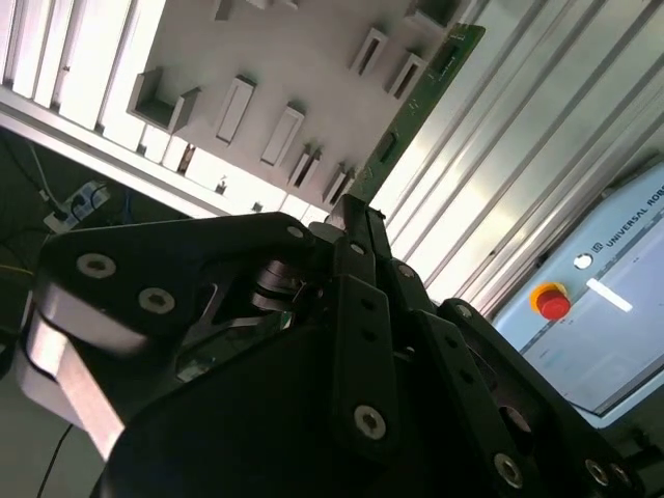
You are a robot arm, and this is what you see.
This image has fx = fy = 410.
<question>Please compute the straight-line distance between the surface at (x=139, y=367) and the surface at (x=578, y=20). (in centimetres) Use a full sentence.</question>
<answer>Measured point to point, the surface at (x=139, y=367) and the surface at (x=578, y=20) are 40.3 cm apart.</answer>
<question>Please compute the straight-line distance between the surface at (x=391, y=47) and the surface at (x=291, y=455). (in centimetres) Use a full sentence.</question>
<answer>Measured point to point, the surface at (x=391, y=47) and the surface at (x=291, y=455) are 33.7 cm apart.</answer>
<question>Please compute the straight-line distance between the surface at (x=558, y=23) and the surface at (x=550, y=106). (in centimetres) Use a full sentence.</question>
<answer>Measured point to point, the surface at (x=558, y=23) and the surface at (x=550, y=106) are 6.6 cm apart.</answer>
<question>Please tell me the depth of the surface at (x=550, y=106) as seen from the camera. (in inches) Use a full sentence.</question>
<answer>The range from the camera to the surface at (x=550, y=106) is 14.2 in.</answer>
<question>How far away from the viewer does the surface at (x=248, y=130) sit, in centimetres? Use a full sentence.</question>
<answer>In camera coordinates, the surface at (x=248, y=130) has a depth of 36.4 cm.</answer>
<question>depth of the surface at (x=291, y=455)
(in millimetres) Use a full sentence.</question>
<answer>The range from the camera to the surface at (x=291, y=455) is 62 mm.</answer>
